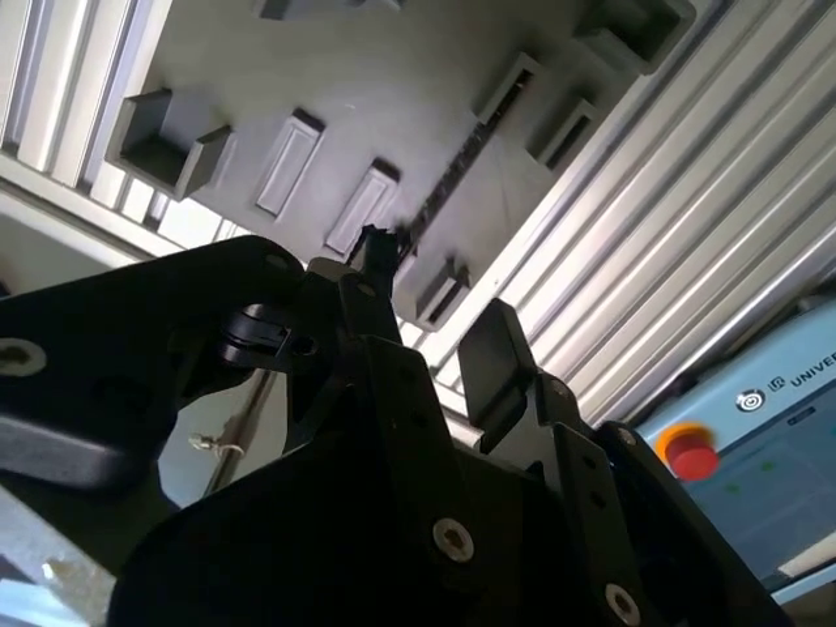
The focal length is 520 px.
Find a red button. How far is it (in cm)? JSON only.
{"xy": [692, 457], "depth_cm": 31.8}
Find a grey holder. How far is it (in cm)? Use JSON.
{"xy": [175, 163], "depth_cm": 26.4}
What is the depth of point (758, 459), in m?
0.35
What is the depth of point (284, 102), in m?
0.26
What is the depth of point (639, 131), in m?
0.27
